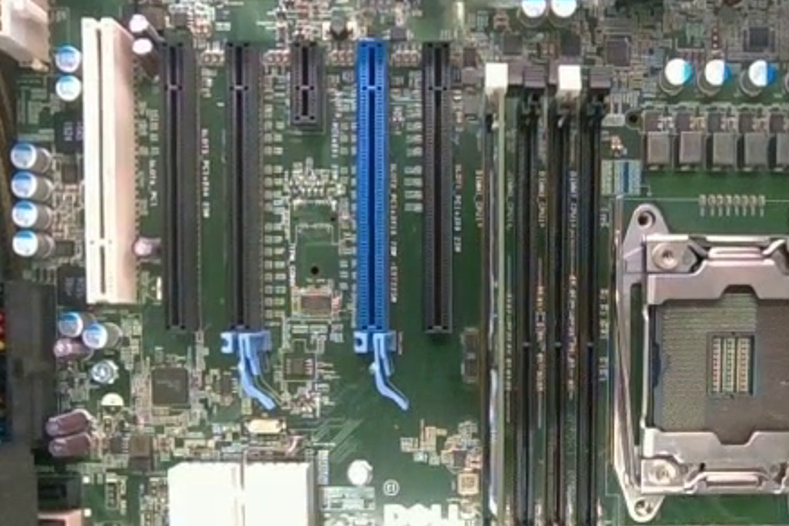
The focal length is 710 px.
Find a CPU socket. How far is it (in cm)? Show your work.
Position in the image: (734, 386)
Edge pixels: (737, 236), (737, 494)
Apparent size = 494 - 236 = 258 px
True size ≈ 8.3 cm
Depth = focal length · true size / apparent size = 710 · 8.3 / 258 = 22.8 cm
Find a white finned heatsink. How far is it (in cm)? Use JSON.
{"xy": [242, 519], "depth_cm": 22.4}
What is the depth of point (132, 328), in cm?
22.9
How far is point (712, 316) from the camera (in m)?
0.228
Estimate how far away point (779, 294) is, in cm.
22.3
